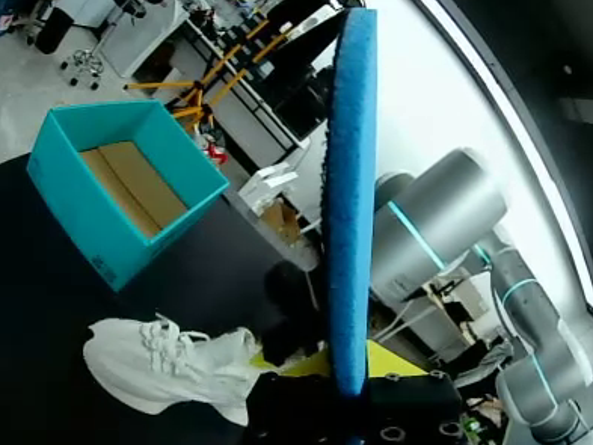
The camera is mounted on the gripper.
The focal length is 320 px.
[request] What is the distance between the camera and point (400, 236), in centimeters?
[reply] 30.4 cm.
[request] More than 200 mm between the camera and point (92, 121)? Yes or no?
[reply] Yes.
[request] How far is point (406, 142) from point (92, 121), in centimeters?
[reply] 295.1 cm.
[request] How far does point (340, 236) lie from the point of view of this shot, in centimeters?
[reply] 6.3 cm.
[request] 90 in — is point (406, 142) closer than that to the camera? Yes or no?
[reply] No.
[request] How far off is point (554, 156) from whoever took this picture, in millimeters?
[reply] 2350 mm.
